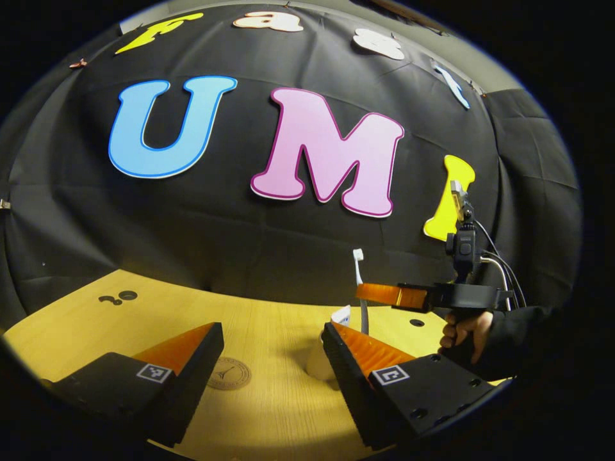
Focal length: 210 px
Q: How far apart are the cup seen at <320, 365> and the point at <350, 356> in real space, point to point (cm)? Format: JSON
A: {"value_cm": 23.2}
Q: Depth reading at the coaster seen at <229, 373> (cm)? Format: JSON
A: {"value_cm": 24.3}
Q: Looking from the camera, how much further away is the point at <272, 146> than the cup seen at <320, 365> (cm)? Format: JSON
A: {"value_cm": 14.3}
